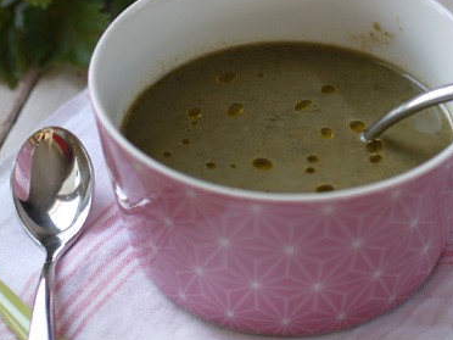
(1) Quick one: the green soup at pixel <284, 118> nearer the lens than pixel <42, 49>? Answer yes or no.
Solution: yes
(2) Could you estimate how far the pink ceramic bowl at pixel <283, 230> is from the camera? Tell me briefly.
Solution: Looks like 52.3 centimetres.
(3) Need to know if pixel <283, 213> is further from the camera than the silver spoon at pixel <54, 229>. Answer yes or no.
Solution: no
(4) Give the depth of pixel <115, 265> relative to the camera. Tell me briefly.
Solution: 58.7 centimetres or so.
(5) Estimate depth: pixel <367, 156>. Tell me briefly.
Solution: I'd say 57.3 centimetres.
